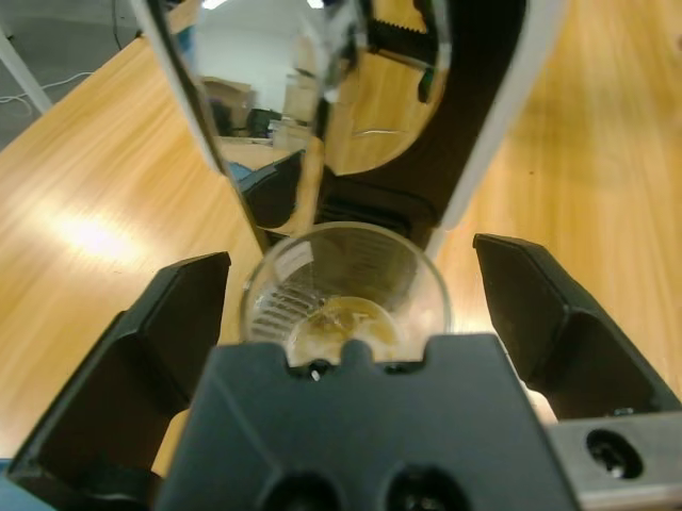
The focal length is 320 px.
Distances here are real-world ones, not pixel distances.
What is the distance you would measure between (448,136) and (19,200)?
363mm

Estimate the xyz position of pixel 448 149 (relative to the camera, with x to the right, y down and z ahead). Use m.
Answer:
(0.027, -0.035, 0.087)

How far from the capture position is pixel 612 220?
0.267 m

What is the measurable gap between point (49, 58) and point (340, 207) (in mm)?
2660

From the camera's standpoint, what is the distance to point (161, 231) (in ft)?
0.831

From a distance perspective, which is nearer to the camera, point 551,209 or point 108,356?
point 108,356

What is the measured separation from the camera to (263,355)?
0.186 feet

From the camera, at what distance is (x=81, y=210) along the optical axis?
26.3 centimetres

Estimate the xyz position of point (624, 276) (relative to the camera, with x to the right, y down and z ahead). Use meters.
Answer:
(0.213, 0.000, 0.241)

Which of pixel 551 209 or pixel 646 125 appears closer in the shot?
pixel 551 209

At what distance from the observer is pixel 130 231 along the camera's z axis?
0.253m

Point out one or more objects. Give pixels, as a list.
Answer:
- small clear glass [279,279]

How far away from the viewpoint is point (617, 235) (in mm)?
259

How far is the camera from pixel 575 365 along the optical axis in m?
0.076

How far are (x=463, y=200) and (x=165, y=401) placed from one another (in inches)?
4.19

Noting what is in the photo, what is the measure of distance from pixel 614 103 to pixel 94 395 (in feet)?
1.640

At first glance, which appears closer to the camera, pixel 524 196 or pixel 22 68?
pixel 524 196

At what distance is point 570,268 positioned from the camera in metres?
0.243
